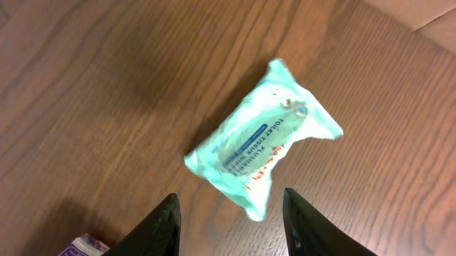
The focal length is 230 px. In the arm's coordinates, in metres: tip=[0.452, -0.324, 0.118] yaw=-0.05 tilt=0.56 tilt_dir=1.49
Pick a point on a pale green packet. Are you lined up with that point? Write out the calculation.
Pale green packet: at (279, 116)
Going straight down, the gripper lands at: (223, 185)
Offset right in the picture ≈ 0.045 m
Offset up in the picture ≈ 0.055 m
Picture right, in the arm's axes = (cos(yaw), sin(yaw)) = (cos(-0.05), sin(-0.05)) = (0.999, -0.050)
Picture up, in the arm's axes = (-sin(yaw), cos(yaw)) = (0.050, 0.999)
Move = offset right × picture right + offset up × picture up = 0.045 × (0.999, -0.050) + 0.055 × (0.050, 0.999) = (0.048, 0.053) m
Target = tip + move = (0.452, -0.324) + (0.048, 0.053) = (0.500, -0.271) m
Distance to move = √(0.048² + 0.053²) = 0.072 m
Lined up (within 0.02 m)? 0.072 ≥ 0.02, so no
